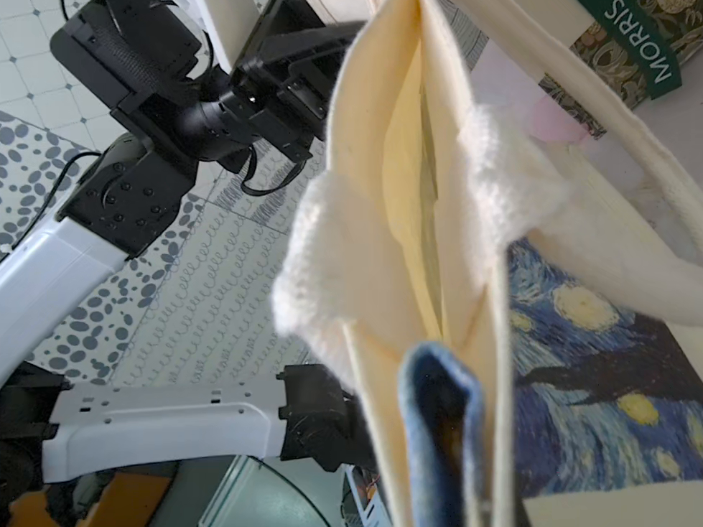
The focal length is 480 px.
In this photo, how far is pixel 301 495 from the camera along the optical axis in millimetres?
764

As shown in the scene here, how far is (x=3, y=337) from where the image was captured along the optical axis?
0.423 metres

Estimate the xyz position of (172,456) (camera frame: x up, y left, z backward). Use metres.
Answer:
(-0.163, 0.158, -0.519)

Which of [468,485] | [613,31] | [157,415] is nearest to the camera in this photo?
[468,485]

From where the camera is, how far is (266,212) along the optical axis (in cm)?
79.0

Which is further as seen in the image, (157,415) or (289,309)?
(157,415)

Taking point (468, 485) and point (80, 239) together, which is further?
point (80, 239)

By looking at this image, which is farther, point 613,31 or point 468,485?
point 613,31

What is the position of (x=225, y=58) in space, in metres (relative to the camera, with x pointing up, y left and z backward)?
(0.115, 0.072, -0.299)

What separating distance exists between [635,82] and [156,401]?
548mm

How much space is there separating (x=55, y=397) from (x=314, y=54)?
1.263 ft

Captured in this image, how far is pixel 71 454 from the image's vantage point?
48.8cm

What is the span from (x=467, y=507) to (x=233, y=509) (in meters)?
0.968

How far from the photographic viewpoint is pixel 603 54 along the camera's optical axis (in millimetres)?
409

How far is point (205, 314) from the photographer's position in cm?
83.5

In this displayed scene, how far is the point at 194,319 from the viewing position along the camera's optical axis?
83.4 centimetres

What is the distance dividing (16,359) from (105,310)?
0.366m

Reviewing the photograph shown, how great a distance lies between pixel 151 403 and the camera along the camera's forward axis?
513mm

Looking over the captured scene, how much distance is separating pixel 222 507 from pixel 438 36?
1.010 metres

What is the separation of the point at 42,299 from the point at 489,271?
41.1cm

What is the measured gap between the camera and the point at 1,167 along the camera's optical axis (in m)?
0.683

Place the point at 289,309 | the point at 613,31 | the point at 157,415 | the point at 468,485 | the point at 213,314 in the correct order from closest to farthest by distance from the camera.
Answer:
1. the point at 468,485
2. the point at 289,309
3. the point at 613,31
4. the point at 157,415
5. the point at 213,314

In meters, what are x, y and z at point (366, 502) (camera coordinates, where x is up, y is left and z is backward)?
(-0.263, -0.026, -0.619)
